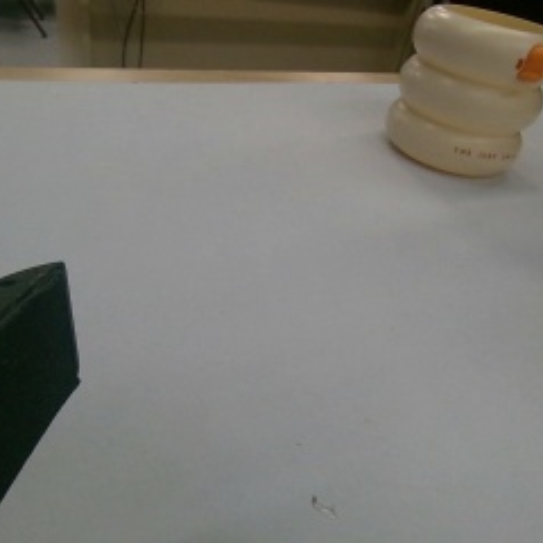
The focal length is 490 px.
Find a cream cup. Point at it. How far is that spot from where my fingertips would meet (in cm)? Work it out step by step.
Where the fingertips would meet: at (308, 280), depth ~ 11.2 cm
Cream cup: at (485, 109), depth ~ 32.5 cm
Ahead = object depth - fingertip depth = 32.5 - 11.2 = 21.3 cm
Right of the fingertips ~ 13.6 cm
Down from the fingertips ~ -11.0 cm
Straight-line distance = sqrt(ahead**2 + right**2 + down**2) = sqrt(21.3**2 + 13.6**2 + (-11.0)**2) = 27.6 cm
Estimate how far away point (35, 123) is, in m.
0.32
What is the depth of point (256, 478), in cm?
15.1
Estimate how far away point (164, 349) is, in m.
0.18
